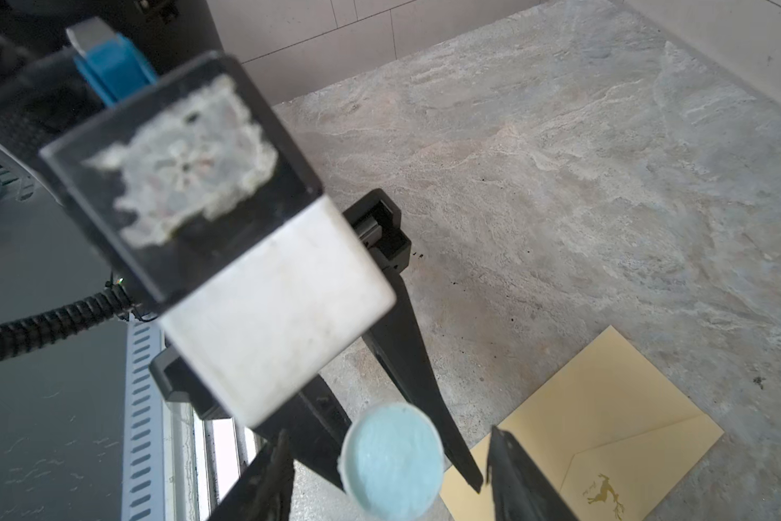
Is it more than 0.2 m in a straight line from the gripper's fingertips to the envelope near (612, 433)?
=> yes
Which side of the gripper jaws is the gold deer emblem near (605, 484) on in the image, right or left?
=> right
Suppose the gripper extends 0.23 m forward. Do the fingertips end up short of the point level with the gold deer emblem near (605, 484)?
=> no
